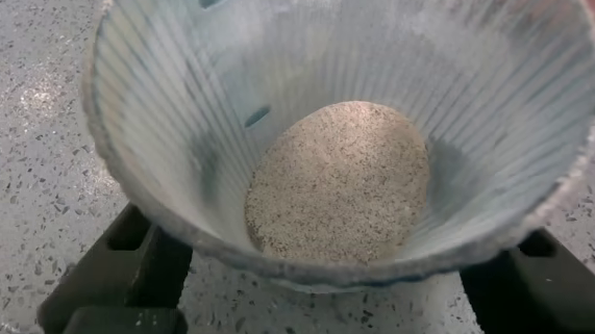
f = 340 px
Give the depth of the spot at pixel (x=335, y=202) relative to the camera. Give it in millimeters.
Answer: approx. 146 millimeters
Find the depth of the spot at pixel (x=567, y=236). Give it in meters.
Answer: approx. 0.146 meters
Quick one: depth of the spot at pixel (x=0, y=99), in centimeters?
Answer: approx. 18.7 centimeters
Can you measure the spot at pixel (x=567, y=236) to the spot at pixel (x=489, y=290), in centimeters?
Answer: approx. 9.7 centimeters
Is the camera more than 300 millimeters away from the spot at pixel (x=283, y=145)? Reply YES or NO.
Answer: NO
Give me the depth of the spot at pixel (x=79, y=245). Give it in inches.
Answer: approx. 5.9 inches
